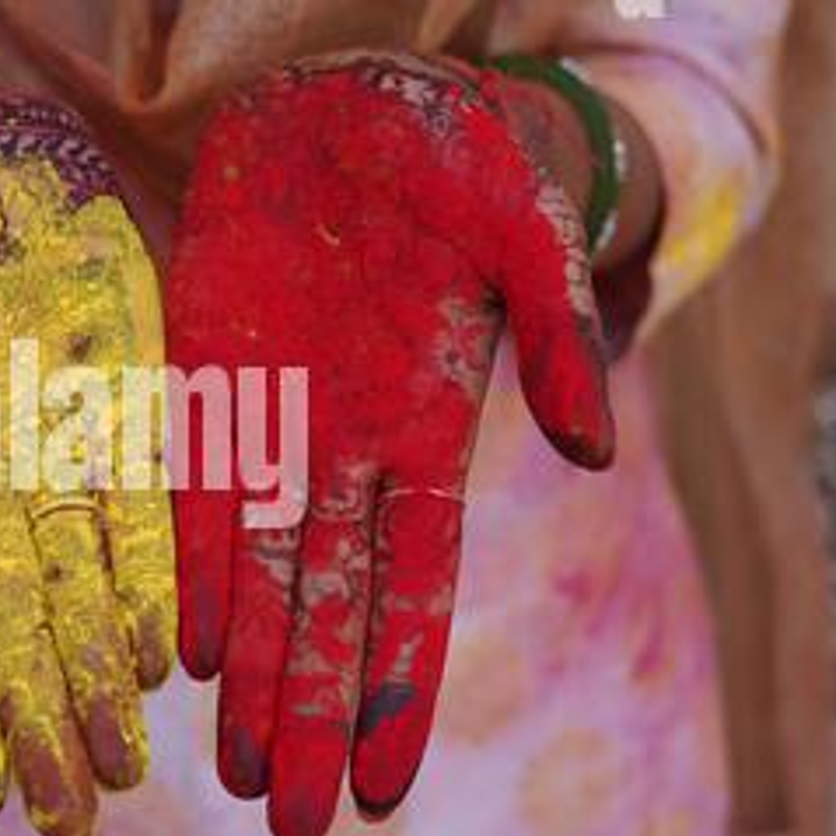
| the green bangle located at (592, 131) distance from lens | 54.9 cm |
